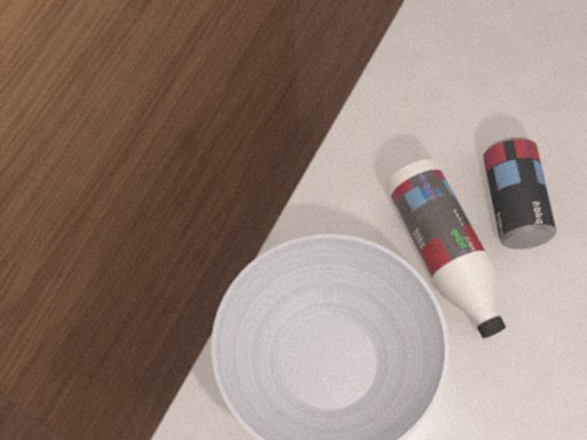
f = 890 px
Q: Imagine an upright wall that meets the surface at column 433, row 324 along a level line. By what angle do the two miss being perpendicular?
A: 61 deg
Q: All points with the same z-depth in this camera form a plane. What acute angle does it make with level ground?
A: 24 deg
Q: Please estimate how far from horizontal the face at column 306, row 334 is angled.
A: 0 deg
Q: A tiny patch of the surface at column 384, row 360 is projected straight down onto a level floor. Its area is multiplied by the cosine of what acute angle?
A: 40 deg
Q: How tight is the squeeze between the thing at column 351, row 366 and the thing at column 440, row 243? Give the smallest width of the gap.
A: 34 mm
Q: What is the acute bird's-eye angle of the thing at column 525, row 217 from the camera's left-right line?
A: 85 deg
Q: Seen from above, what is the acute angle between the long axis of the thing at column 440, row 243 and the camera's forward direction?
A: 20 deg
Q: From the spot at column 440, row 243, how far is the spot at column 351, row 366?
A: 174 mm
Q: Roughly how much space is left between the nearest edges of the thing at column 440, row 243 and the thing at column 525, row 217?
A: 26 mm
